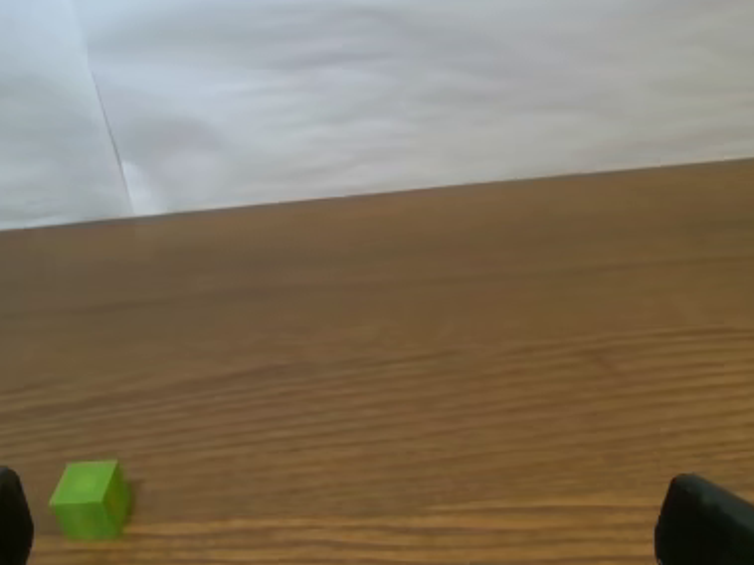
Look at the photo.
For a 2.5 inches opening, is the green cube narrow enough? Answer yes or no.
yes
